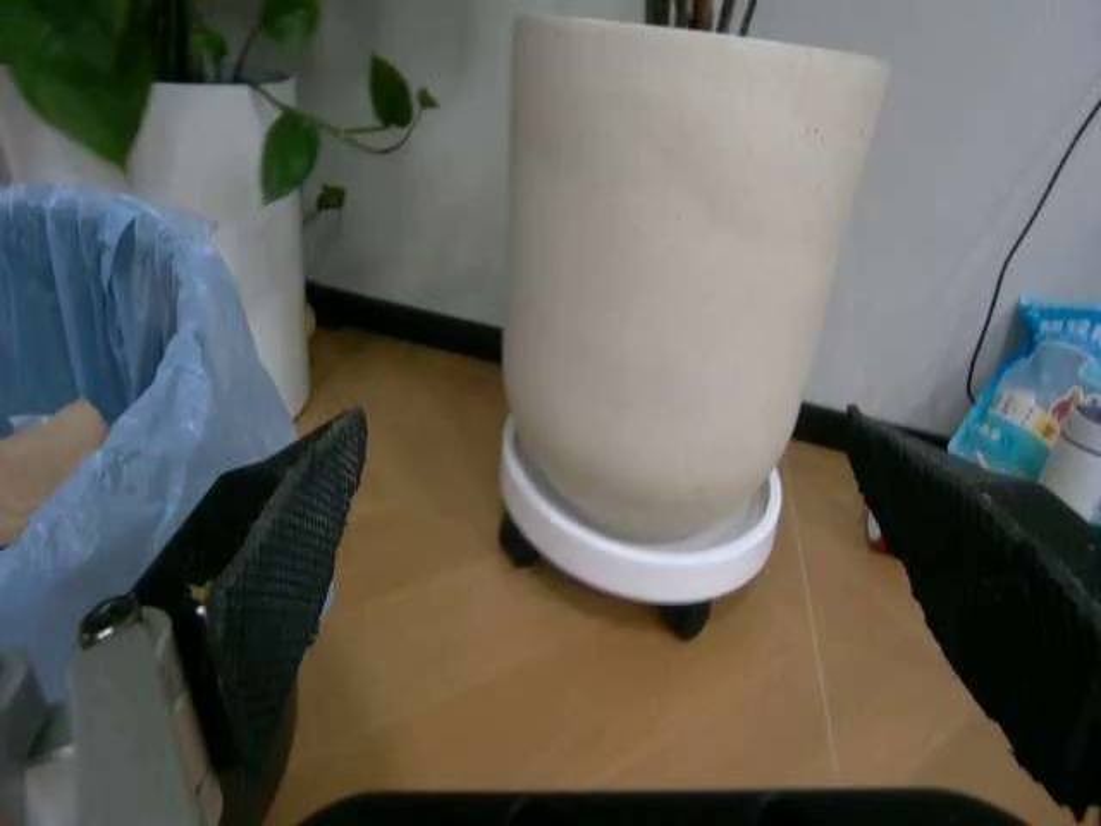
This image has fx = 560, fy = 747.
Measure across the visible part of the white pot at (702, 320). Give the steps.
Real size: about 33.6 cm
Opposite edges: (509, 297), (819, 334)
Size in pixels = sqrt((819 - 509)^2 + (334 - 297)^2) = 312 px
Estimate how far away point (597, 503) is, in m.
0.628
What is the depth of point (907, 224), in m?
0.932
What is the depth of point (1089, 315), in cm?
84.2
